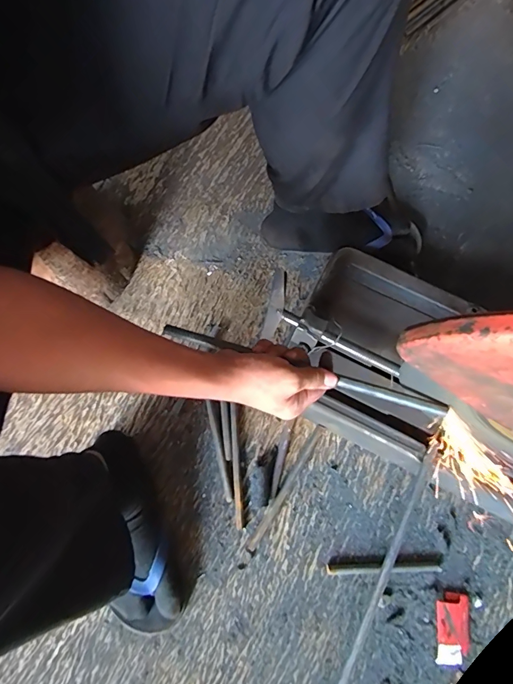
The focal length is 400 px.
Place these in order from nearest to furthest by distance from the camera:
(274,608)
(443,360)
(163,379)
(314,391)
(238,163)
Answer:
1. (443,360)
2. (163,379)
3. (314,391)
4. (274,608)
5. (238,163)

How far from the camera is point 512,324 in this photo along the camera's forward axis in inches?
8.84

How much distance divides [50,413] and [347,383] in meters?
0.454

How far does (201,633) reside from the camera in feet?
1.743

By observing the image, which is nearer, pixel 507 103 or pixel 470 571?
pixel 470 571

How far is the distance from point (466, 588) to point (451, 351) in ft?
1.585

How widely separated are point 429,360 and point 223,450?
1.245 feet

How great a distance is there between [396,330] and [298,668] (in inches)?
18.74

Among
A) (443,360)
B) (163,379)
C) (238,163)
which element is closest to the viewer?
(443,360)

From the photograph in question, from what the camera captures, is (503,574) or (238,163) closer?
(503,574)

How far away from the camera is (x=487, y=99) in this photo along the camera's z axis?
2.537 ft

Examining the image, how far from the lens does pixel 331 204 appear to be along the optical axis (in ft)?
1.749

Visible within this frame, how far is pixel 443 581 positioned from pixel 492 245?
543 mm

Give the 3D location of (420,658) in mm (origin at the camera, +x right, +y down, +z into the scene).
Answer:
(220, 423, 537)

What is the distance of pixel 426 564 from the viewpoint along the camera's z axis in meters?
0.563

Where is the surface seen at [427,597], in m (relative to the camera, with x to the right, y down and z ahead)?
(0.237, 0.354, 0.556)

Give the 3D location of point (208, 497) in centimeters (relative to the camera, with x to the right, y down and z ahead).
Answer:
(-6.8, 22.4, 57.7)

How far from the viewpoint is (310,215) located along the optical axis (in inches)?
22.83

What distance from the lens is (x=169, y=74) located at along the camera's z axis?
31.4 cm

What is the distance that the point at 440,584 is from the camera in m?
0.559

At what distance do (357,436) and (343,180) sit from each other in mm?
344

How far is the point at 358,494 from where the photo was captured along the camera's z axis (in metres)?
0.588

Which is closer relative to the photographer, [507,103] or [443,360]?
[443,360]
